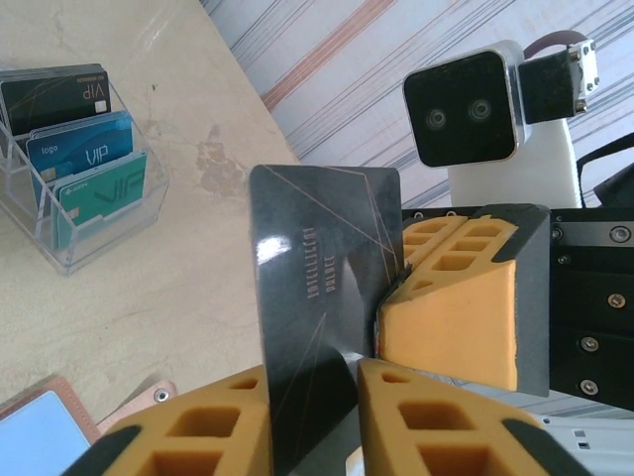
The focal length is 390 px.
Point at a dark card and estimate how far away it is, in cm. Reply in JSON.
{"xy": [327, 225], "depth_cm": 8.3}
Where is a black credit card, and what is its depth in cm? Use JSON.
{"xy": [36, 103], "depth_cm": 25.9}
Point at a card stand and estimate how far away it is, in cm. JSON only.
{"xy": [34, 213], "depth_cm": 28.0}
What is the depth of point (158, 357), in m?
0.311
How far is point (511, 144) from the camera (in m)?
0.146
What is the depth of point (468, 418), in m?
0.064
